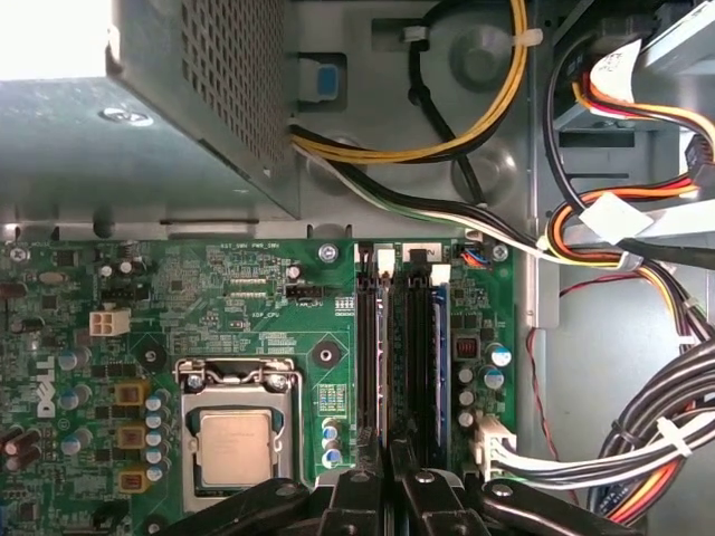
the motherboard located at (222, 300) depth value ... 18.8 centimetres.
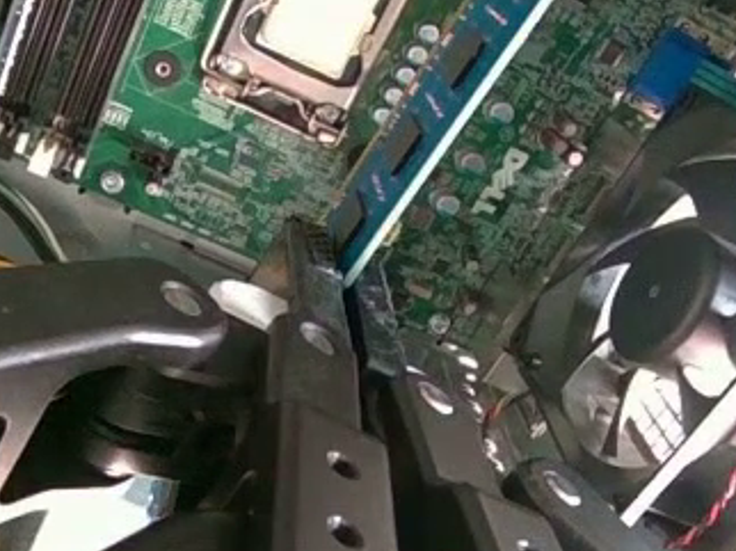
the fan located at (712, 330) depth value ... 22.4 centimetres.
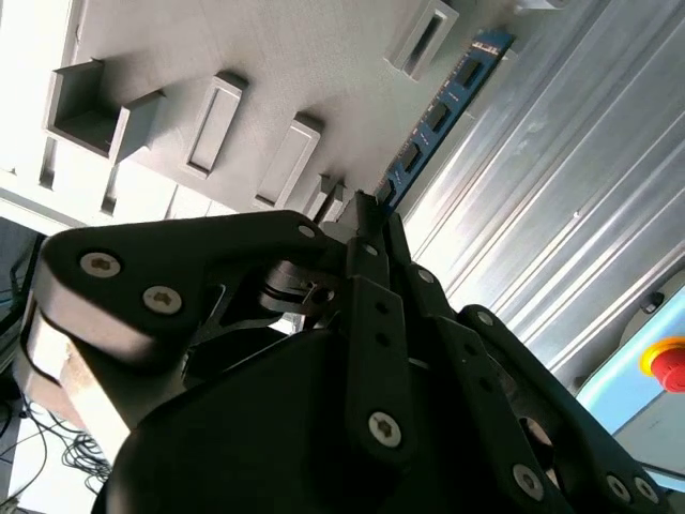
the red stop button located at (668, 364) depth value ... 27.3 centimetres.
